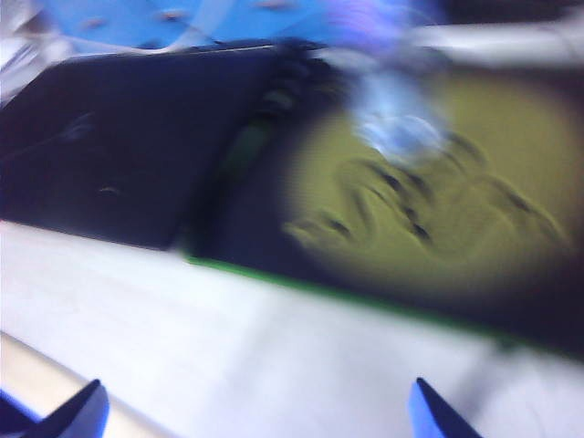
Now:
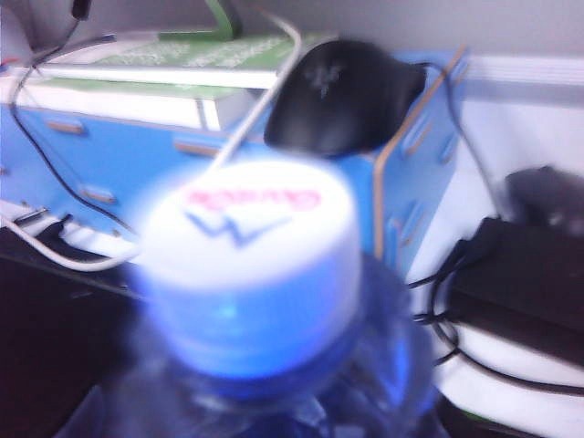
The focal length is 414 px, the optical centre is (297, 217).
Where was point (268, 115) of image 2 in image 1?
out of view
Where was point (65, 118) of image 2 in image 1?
out of view
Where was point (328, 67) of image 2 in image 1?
out of view
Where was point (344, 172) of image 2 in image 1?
out of view
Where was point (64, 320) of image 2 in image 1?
[178, 81]
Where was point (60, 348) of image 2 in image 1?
[182, 90]
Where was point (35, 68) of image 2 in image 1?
out of view
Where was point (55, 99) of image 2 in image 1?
out of view
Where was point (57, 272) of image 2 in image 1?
[163, 65]
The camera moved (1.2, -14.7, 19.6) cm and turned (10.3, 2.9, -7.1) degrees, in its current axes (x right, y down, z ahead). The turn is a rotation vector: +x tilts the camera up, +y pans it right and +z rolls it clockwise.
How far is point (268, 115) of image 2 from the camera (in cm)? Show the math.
In image 1: out of view, so can't triangulate
Depth: about 22.1 cm
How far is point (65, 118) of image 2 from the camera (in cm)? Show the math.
In image 1: out of view, so can't triangulate
Depth: about 29.6 cm
